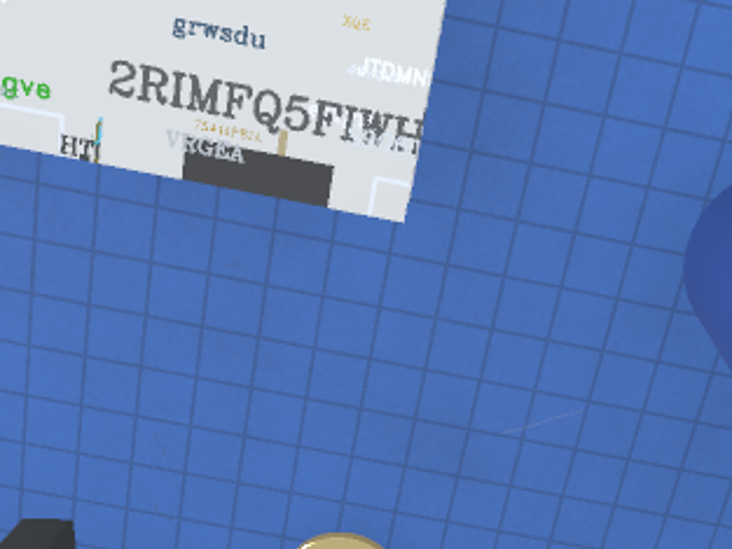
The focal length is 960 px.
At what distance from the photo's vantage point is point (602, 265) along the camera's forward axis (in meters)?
0.142

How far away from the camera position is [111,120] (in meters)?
0.129

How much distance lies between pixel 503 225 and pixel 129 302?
0.059 meters

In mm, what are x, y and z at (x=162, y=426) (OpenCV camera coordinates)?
(-33, 25, 159)

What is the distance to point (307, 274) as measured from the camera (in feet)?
0.485

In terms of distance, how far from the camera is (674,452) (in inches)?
5.93

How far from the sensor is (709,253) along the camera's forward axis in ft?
0.418

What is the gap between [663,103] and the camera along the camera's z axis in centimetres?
13.4

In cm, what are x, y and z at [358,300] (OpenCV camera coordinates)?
(-0.1, 0.4, 14.8)

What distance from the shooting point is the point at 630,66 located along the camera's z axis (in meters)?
0.133

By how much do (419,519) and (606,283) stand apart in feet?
0.167

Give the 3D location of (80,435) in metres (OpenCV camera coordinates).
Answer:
(-0.046, 0.026, 0.161)

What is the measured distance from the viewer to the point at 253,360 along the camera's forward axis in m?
0.153

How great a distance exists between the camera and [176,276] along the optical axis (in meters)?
0.150
